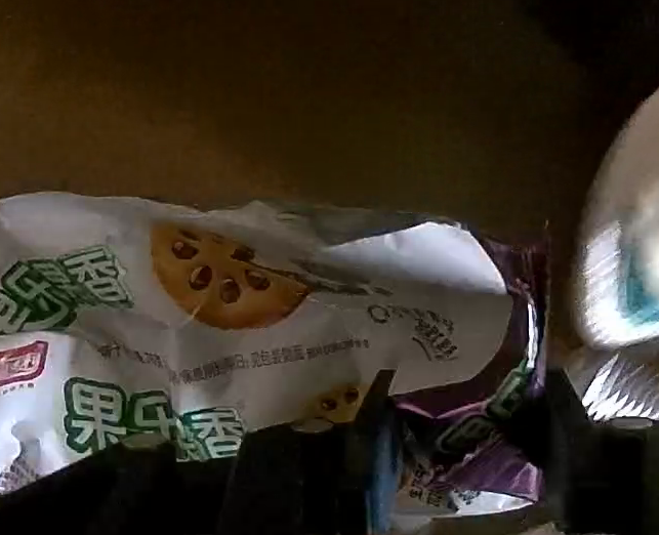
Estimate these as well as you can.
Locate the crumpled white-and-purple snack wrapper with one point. (213, 334)
